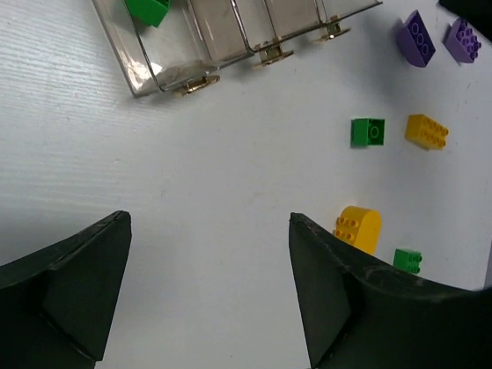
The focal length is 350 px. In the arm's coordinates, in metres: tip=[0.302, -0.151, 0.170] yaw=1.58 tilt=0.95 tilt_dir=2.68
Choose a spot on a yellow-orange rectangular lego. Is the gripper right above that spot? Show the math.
Yellow-orange rectangular lego: pixel (423, 131)
Where the gripper would land: (112, 189)
Error right in the image ~ 0.394 m
Error up in the image ~ 0.058 m
Image right, in the arm's axes = (cos(yaw), sin(yaw)) = (cos(1.58), sin(1.58)) = (-0.009, 1.000)
Image up, in the arm's axes = (-sin(yaw), cos(yaw)) = (-1.000, -0.009)
Move = error right * image right + error up * image up = 0.394 * (-0.009, 1.000) + 0.058 * (-1.000, -0.009) = (-0.062, 0.393) m
New position = tip + move = (0.302, -0.151) + (-0.062, 0.393) = (0.240, 0.242) m
Length of the move = sqrt((-0.062)**2 + 0.393**2) = 0.398 m
Lined up (within 0.02 m)? 0.398 >= 0.02, so no
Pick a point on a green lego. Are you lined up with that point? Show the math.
Green lego: pixel (366, 133)
Where the gripper would land: (112, 189)
Error right in the image ~ 0.277 m
Error up in the image ~ 0.052 m
Image right, in the arm's axes = (cos(yaw), sin(yaw)) = (cos(1.58), sin(1.58)) = (-0.009, 1.000)
Image up, in the arm's axes = (-sin(yaw), cos(yaw)) = (-1.000, -0.009)
Move = error right * image right + error up * image up = 0.277 * (-0.009, 1.000) + 0.052 * (-1.000, -0.009) = (-0.054, 0.277) m
New position = tip + move = (0.302, -0.151) + (-0.054, 0.277) = (0.248, 0.126) m
Length of the move = sqrt((-0.054)**2 + 0.277**2) = 0.282 m
Lined up (within 0.02 m)? 0.282 >= 0.02, so no
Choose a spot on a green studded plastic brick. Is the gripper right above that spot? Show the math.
Green studded plastic brick: pixel (148, 2)
Where the gripper would land: (112, 189)
Error right in the image ~ 0.016 m
Error up in the image ~ 0.137 m
Image right, in the arm's axes = (cos(yaw), sin(yaw)) = (cos(1.58), sin(1.58)) = (-0.009, 1.000)
Image up, in the arm's axes = (-sin(yaw), cos(yaw)) = (-1.000, -0.009)
Move = error right * image right + error up * image up = 0.016 * (-0.009, 1.000) + 0.137 * (-1.000, -0.009) = (-0.137, 0.015) m
New position = tip + move = (0.302, -0.151) + (-0.137, 0.015) = (0.165, -0.136) m
Length of the move = sqrt((-0.137)**2 + 0.015**2) = 0.138 m
Lined up (within 0.02 m)? 0.138 >= 0.02, so no
